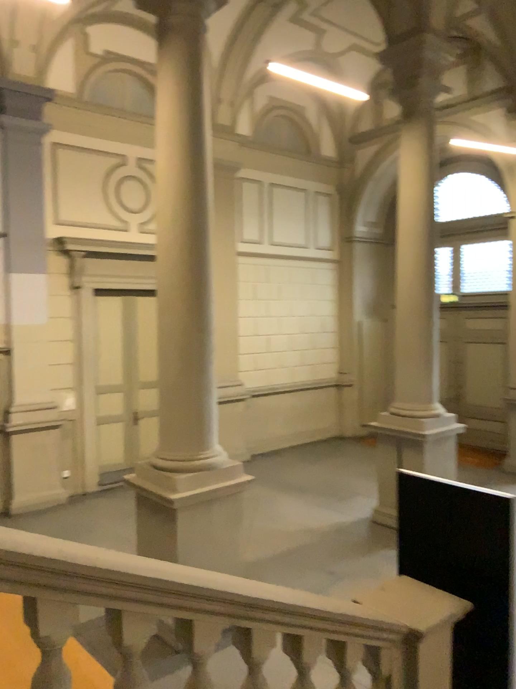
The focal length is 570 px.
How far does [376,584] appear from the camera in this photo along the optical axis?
10.7 ft

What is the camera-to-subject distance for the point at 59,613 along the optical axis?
173 centimetres

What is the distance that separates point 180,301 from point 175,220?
0.70 metres

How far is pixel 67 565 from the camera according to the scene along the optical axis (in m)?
1.70

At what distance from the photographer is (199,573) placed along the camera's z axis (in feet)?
6.72

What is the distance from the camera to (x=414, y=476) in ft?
11.4

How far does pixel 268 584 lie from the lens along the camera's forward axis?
7.84 feet

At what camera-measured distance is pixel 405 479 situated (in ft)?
11.6

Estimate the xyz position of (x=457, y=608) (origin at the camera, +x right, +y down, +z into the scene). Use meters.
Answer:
(1.03, 1.38, 2.99)

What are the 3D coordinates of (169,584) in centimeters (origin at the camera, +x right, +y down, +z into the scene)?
(-30, 80, 191)

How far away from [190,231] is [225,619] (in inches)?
138

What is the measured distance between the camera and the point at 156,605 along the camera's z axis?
1.92 metres

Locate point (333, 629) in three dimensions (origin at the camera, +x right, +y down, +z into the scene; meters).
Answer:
(0.32, 1.22, 2.45)

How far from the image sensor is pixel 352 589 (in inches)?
127
